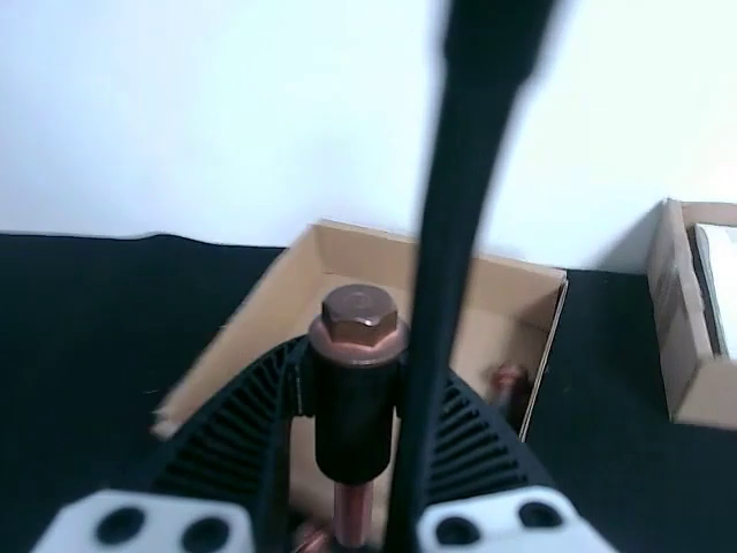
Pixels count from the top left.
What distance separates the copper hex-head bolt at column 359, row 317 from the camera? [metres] Depth: 0.107 metres.
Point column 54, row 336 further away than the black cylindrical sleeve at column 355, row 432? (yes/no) yes
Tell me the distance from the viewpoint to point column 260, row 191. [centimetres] Point column 260, row 191 sits about 35.1 centimetres away.
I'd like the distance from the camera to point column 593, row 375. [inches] It's 10.8 inches away.
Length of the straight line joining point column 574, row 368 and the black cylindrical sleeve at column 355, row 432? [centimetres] About 19.2 centimetres, straight-line.
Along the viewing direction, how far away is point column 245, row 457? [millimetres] Looks like 88 millimetres.
